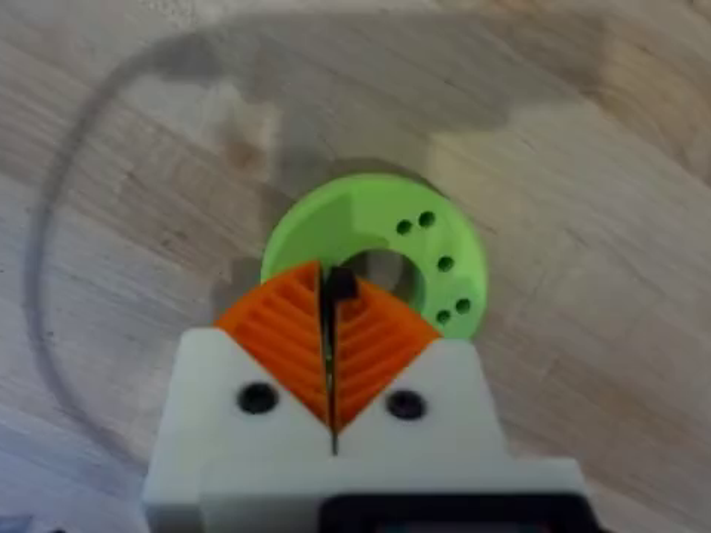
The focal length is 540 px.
depth to the green disc at pixel column 434, row 255: 19.8 cm
farther object (the surface at column 248, row 307 | the surface at column 391, row 264): the surface at column 391, row 264
the surface at column 248, row 307 → the green disc at pixel column 434, row 255 length: 7.0 cm
the surface at column 523, row 359 distance to camera: 24.6 cm
the surface at column 291, row 122 to the surface at column 242, row 276 straight line: 6.3 cm
